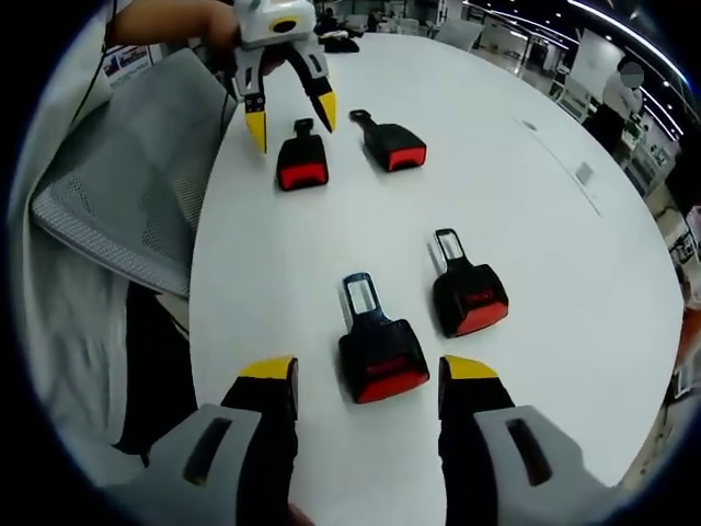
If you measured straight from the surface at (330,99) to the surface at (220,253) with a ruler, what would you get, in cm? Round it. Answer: 20 cm
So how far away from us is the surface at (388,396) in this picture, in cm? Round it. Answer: 13 cm
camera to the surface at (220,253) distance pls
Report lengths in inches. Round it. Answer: 8 in
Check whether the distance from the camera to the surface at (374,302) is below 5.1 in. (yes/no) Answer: no
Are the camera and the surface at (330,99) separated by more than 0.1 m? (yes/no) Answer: yes
